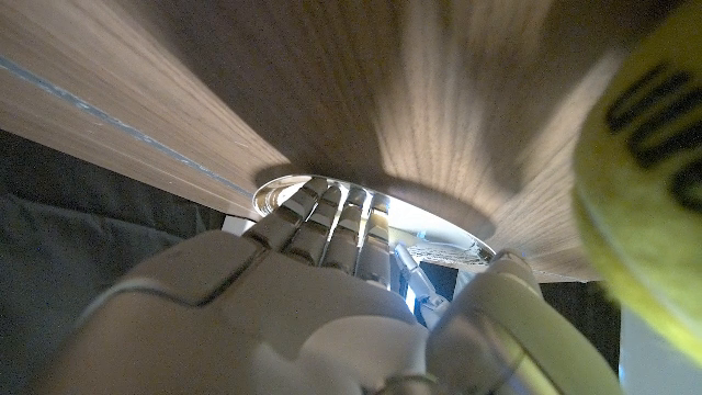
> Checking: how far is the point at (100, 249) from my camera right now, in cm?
38.7cm
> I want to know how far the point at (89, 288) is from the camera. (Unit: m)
0.379m
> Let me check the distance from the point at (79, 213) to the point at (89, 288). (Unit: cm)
11.0cm
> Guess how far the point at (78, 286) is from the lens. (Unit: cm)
36.8cm
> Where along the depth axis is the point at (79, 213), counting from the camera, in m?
0.359m
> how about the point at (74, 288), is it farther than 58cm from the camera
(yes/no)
No
